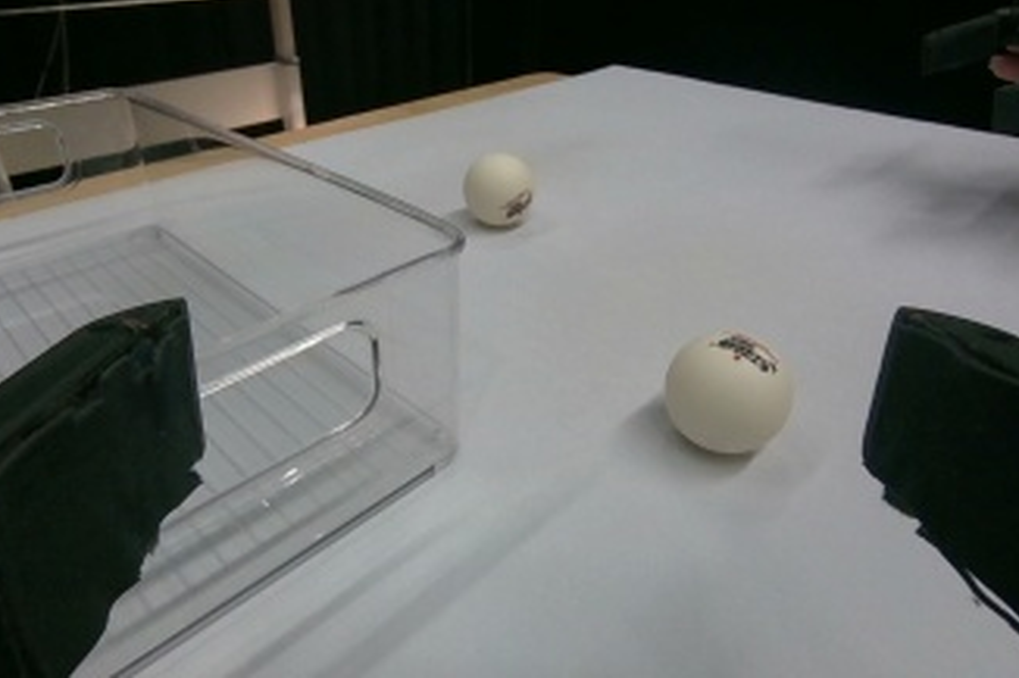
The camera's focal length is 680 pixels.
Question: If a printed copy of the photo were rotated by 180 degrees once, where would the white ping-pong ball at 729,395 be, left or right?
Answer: left

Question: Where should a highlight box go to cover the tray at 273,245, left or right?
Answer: left

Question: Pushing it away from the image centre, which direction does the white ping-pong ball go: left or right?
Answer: right

